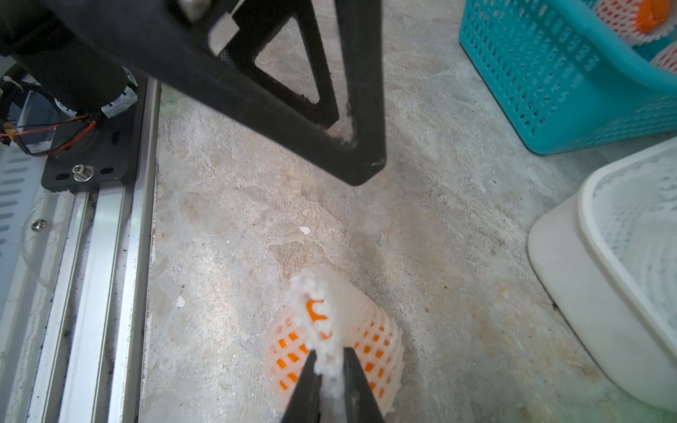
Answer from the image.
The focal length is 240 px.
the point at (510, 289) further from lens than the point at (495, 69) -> No
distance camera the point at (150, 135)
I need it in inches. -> It's 9.7 inches away.
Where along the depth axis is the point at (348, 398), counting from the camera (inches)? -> I'd say 2.8 inches.
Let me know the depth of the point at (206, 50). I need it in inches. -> It's roughly 2.1 inches from the lens.
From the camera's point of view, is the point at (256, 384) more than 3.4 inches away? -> Yes
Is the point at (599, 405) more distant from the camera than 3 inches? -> Yes
